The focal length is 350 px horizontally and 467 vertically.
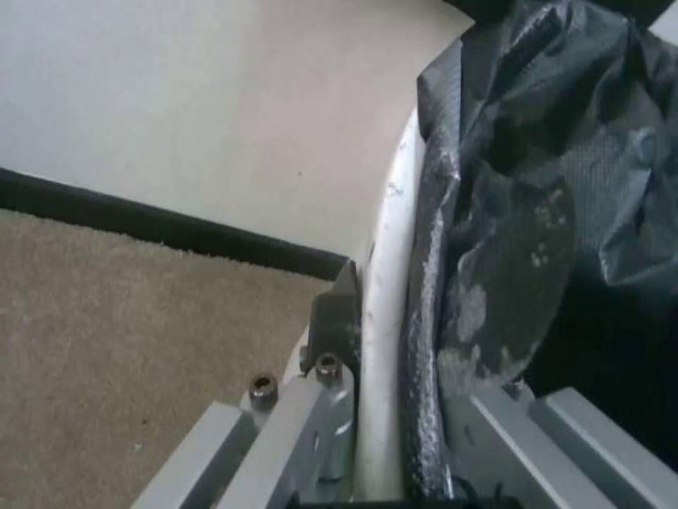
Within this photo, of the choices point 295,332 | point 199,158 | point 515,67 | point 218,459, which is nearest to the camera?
point 218,459

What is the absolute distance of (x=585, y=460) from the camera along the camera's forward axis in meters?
0.07

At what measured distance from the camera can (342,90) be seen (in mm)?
412

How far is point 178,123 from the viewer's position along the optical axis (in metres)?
0.41

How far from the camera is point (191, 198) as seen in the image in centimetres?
49.0

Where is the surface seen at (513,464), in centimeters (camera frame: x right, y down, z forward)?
(3.6, 3.2, 7.1)

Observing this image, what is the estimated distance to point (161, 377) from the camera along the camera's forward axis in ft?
1.48

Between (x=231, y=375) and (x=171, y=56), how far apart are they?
318 millimetres

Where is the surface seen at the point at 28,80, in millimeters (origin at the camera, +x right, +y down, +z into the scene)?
(-326, -139, 358)

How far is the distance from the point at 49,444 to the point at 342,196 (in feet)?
1.38

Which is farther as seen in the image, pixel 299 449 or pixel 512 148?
pixel 512 148

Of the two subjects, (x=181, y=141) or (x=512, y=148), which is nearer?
(x=512, y=148)

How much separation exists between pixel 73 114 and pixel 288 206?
27.3 cm

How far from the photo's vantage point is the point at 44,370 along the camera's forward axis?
0.40 m

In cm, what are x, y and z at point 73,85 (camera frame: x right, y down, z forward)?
(-28.7, -13.9, 36.8)

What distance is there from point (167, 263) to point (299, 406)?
1.638 ft

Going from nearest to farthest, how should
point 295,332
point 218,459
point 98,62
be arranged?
1. point 218,459
2. point 98,62
3. point 295,332

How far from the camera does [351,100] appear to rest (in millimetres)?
423

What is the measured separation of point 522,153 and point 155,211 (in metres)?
0.50

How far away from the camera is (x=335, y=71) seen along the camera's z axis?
15.54 inches

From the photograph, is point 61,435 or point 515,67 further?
point 61,435

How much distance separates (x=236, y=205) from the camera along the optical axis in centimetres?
51.2

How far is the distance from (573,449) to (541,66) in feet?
0.30
